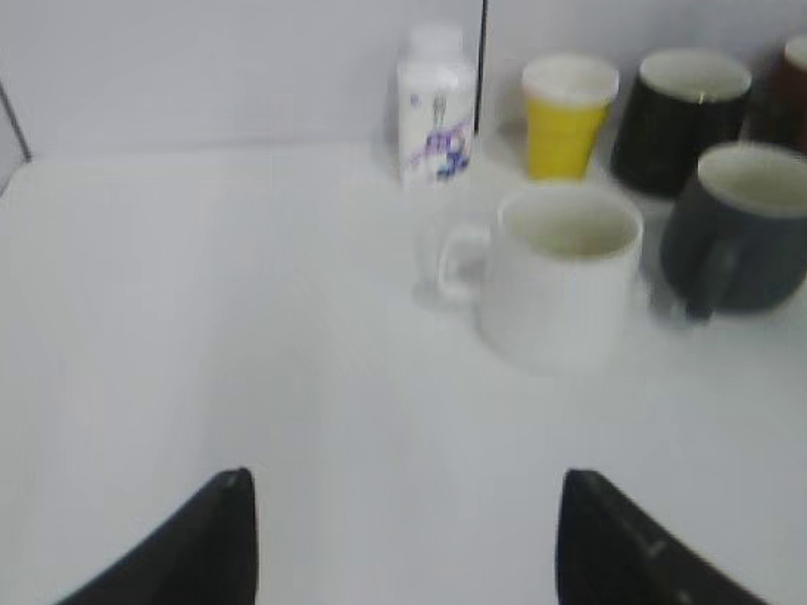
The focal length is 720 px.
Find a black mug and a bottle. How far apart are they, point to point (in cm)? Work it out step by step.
Black mug: at (748, 220), depth ≈ 42.8 cm
Bottle: at (438, 72), depth ≈ 52.3 cm
Gap in the image plane ≈ 21.3 cm
Depth gap = 52.3 - 42.8 = 9.5 cm
Total distance = √(gap in the image plane² + depth gap²) = √(21.3² + 9.5²) = 23.3 cm
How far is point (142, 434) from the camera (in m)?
0.405
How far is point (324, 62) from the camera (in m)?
0.600
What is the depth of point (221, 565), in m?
0.099
